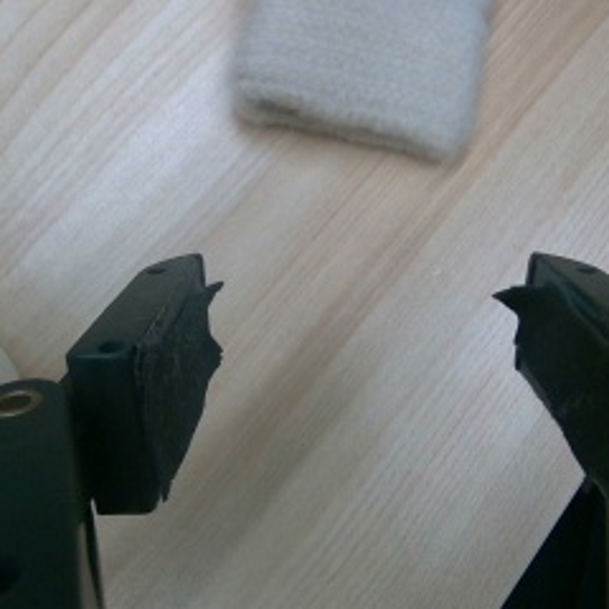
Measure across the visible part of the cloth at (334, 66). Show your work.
True span ~ 7.9 cm
Endpoints: (236, 55), (478, 82)
Span in pixels = sqrt((478 - 236)**2 + (82 - 55)**2) = 244 px
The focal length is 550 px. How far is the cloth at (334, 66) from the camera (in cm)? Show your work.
Depth = focal length * true span / span in pixels = 550 * 7.9 / 244 = 17.8 cm
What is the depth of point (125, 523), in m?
0.153
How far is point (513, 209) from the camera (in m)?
0.182
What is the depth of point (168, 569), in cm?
15.3
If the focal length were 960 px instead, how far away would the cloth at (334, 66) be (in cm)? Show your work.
Depth = focal length * true span / span in pixels = 960 * 7.9 / 244 = 31.1 cm
